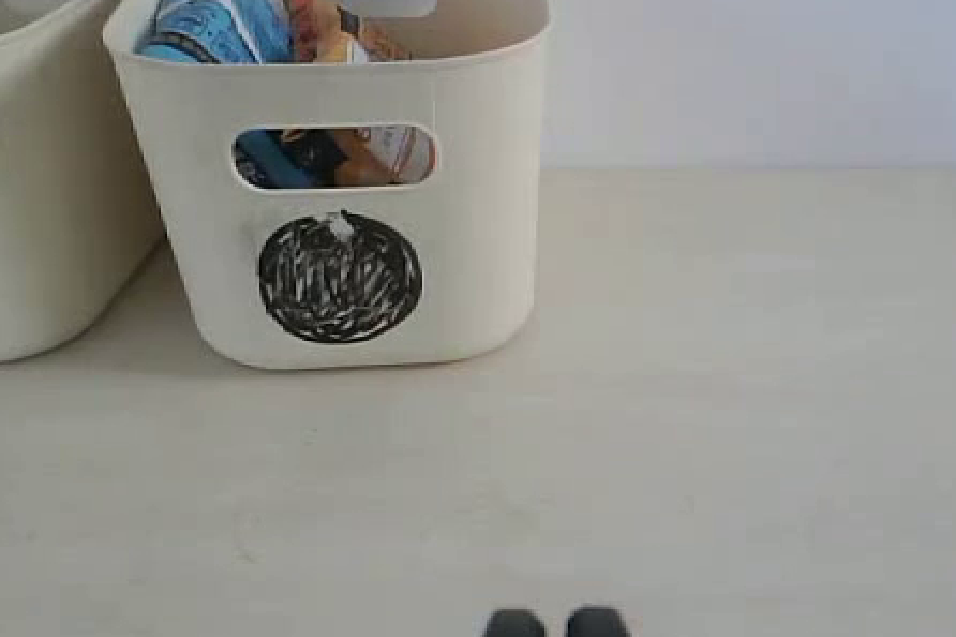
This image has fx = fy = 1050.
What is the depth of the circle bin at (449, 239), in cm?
41.7
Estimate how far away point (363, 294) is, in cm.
45.3
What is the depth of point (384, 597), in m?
0.367
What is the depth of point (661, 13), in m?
0.612
